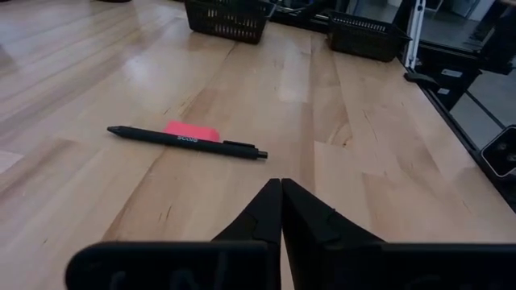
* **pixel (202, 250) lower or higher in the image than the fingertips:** Lower.
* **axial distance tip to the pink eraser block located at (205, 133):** 14 centimeters.
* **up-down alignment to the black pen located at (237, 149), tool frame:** Down by 3 centimeters.
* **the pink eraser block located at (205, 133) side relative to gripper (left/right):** Left.
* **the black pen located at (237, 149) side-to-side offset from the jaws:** Left by 3 centimeters.
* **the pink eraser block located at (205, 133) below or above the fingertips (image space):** Above.
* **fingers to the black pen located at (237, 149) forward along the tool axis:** 13 centimeters.
